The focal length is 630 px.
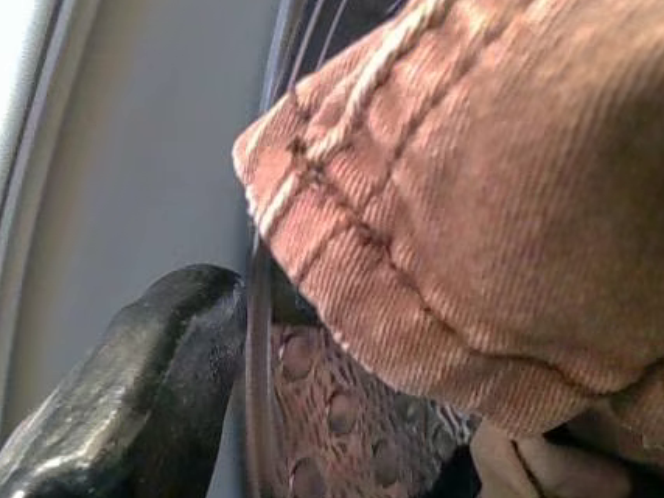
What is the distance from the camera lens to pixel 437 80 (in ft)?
0.22

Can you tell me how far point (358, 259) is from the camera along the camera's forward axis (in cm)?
7.6

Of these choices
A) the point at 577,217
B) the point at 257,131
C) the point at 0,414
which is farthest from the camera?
the point at 0,414

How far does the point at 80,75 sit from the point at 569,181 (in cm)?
12.0

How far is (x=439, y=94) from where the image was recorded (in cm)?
6.7

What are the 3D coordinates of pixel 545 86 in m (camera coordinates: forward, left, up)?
(0.059, -0.021, 0.016)

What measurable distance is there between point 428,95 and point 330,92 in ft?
0.05

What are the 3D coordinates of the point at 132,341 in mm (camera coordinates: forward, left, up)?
(72, 23, -11)

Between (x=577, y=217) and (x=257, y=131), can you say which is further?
(x=257, y=131)

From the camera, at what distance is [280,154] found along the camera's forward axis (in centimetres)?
8.3

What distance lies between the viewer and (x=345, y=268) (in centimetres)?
7.6

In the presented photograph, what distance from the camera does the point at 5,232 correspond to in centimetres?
12.9

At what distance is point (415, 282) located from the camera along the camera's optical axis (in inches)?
2.91

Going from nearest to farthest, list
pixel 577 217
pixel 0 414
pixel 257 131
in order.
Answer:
pixel 577 217 < pixel 257 131 < pixel 0 414

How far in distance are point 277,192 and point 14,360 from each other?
8.0 centimetres

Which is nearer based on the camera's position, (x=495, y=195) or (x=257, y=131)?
(x=495, y=195)

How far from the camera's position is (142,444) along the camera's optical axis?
6.4cm

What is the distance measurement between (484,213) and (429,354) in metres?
0.02

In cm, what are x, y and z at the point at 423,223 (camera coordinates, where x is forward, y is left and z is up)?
(7.0, -1.0, 0.3)

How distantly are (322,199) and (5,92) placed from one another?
89mm

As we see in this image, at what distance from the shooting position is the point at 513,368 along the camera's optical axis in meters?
0.07
